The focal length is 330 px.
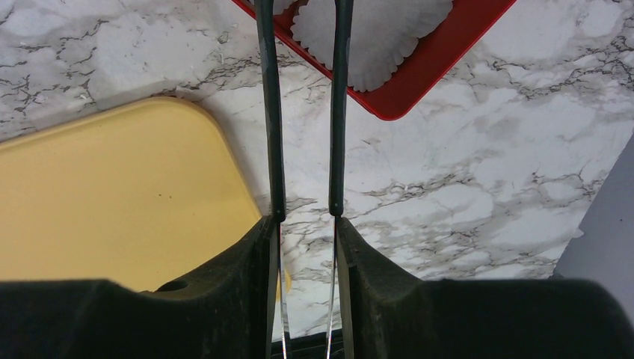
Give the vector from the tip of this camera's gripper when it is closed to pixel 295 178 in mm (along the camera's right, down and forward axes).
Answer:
(-13, -21, 106)

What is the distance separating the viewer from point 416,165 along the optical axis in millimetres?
269

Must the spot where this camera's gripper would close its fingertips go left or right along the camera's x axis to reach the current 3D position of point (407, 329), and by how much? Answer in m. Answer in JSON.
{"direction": "right", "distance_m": 0.016}

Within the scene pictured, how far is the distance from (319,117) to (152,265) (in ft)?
0.629

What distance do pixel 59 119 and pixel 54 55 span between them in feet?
0.130

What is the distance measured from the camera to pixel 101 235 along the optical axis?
0.250 meters

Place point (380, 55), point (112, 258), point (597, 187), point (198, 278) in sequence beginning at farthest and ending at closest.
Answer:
point (597, 187) > point (112, 258) > point (380, 55) > point (198, 278)

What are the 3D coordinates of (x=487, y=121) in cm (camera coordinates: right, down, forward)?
(13.3, -4.7, 25.6)

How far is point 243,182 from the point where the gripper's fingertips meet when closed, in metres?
0.100

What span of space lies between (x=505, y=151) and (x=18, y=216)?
38.1cm

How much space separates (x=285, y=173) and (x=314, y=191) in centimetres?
3.0

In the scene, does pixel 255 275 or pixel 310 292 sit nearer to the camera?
pixel 255 275

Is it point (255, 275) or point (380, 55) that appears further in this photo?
point (380, 55)

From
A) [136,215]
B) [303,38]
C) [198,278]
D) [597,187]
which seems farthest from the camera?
[597,187]

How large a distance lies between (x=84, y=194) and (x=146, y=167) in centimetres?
5.0

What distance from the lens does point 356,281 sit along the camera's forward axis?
0.077 metres

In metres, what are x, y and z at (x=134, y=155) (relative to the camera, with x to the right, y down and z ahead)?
(-0.124, -0.017, 0.217)

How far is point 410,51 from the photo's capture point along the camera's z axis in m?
0.187

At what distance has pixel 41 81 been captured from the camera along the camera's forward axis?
184 mm

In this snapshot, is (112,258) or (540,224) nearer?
(112,258)

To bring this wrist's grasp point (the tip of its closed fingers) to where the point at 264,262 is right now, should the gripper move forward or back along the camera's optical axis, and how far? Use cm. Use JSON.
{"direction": "back", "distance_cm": 4.6}

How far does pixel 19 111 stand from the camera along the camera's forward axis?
19.2cm

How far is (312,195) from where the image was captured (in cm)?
26.8

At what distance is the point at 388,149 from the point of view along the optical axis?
25.5 cm

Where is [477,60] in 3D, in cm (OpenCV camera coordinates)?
(11.0, -8.4, 22.4)

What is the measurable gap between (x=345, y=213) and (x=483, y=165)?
128 mm

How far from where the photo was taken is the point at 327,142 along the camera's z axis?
241 millimetres
